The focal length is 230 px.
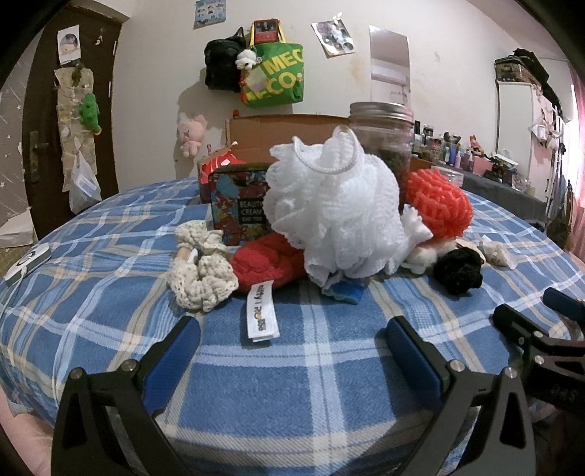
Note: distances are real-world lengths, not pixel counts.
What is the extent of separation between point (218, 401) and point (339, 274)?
0.323 ft

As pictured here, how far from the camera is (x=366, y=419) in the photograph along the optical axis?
0.068 meters

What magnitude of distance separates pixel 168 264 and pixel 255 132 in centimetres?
40.6

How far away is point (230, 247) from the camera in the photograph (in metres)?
0.177

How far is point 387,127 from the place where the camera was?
0.461 feet

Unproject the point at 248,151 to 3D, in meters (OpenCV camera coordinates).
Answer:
(-0.102, -0.235, 0.467)

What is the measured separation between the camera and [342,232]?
106 mm

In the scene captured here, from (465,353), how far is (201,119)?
145.0cm

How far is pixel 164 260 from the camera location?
16.5 centimetres

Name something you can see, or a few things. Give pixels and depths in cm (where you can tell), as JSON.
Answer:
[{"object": "coral mesh pouf", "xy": [439, 205]}, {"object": "white mesh bath pouf", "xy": [335, 209]}, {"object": "cream crocheted scrunchie", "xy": [201, 273], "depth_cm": 12.5}]

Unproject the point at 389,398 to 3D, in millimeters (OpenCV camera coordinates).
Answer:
(41, 62, 75)

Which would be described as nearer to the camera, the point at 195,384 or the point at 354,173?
the point at 195,384

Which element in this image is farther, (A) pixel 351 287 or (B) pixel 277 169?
(A) pixel 351 287

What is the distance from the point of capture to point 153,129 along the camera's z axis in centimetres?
107.4

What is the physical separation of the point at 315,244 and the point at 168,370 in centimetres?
9.0

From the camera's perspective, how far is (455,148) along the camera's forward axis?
42.42 inches

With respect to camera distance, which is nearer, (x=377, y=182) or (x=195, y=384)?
(x=195, y=384)

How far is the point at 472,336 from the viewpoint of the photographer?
0.096m
